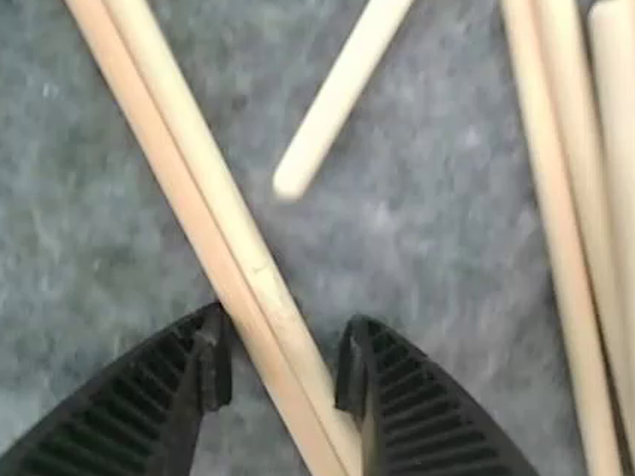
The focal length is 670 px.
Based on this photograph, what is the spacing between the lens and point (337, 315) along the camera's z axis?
0.129 meters

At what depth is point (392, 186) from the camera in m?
0.123

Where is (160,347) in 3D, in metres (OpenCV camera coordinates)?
(-0.026, 0.018, 0.108)

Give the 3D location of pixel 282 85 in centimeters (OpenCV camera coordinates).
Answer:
(-0.6, -2.7, 11.7)

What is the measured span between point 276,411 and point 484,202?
57mm

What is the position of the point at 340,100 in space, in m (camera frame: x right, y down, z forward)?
(0.004, -0.024, 0.116)

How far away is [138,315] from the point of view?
0.125 metres

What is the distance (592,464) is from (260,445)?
0.217 ft

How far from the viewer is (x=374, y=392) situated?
10.6 centimetres

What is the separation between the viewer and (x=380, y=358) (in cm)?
11.3

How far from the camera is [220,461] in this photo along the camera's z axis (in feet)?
0.442

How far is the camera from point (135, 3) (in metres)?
0.109

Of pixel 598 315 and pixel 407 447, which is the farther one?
pixel 598 315

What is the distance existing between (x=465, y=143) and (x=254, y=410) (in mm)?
65

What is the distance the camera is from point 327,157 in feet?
0.397

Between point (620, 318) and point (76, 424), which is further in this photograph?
point (620, 318)

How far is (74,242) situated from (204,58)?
0.041 metres

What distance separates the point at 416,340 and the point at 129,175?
6.3cm

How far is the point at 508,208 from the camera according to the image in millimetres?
127

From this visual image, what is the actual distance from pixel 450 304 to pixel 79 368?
0.236 ft

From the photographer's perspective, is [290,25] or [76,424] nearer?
[76,424]
